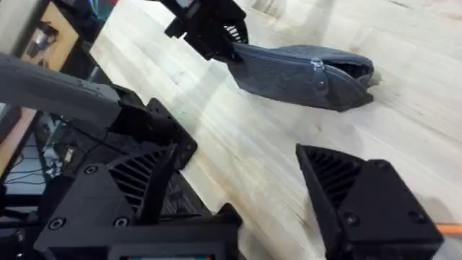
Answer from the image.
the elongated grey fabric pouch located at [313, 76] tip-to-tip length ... 209 millimeters
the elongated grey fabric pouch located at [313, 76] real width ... 87 millimeters
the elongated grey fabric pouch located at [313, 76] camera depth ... 346 millimeters
